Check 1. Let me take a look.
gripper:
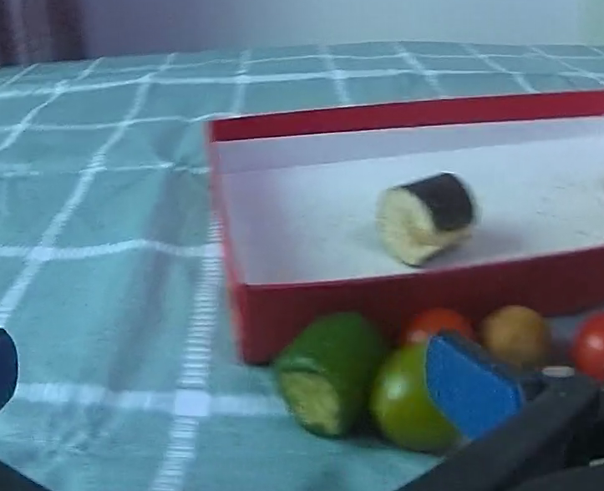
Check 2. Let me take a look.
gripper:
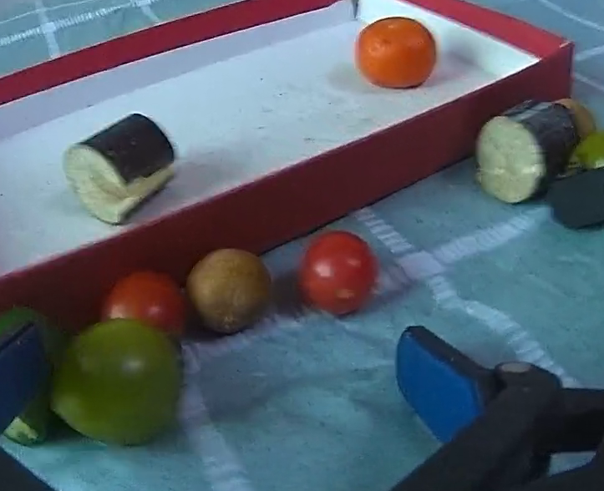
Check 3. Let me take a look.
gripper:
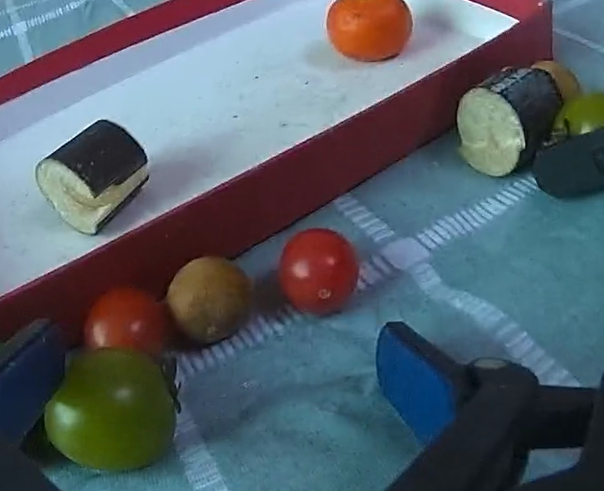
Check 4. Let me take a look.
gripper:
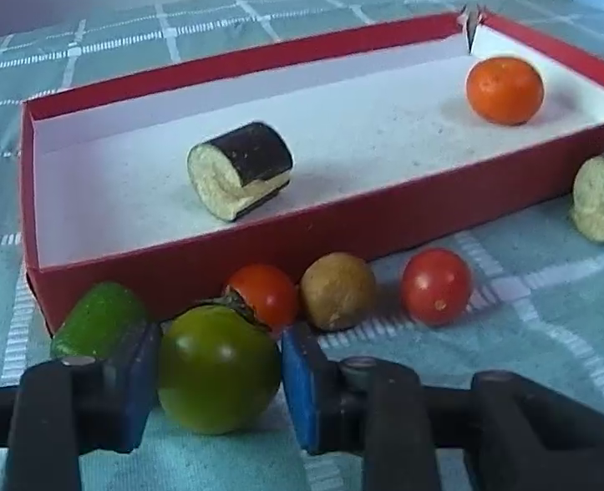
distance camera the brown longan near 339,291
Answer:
20.5cm.
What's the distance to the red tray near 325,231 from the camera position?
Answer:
22.3cm.
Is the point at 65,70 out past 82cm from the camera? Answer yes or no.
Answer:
No.
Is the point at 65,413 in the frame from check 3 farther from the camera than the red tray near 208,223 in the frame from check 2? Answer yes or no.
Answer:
No.
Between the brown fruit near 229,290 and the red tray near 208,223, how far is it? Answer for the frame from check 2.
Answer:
2.7cm.
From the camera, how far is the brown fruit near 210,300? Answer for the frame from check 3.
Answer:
18.3cm.
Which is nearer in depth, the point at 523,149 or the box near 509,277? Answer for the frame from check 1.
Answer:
The box near 509,277.
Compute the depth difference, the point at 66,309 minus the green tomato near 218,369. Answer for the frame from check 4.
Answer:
5.1cm.
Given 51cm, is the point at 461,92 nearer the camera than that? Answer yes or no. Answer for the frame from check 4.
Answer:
Yes.
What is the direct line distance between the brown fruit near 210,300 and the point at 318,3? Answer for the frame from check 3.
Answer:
27.7cm.
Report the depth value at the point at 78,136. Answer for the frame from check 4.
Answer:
35.0cm.
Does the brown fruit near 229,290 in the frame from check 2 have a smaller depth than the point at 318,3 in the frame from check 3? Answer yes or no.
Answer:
Yes.
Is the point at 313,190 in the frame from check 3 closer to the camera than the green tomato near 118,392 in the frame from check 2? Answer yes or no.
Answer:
No.
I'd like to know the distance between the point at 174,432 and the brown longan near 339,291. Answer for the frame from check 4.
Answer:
7.1cm.
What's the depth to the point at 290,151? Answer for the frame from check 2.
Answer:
28.7cm.
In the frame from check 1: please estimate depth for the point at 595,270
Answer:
23.3cm.
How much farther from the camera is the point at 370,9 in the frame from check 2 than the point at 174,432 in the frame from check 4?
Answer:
24.5cm.
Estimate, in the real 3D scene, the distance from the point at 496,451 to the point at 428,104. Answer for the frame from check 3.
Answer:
18.2cm.
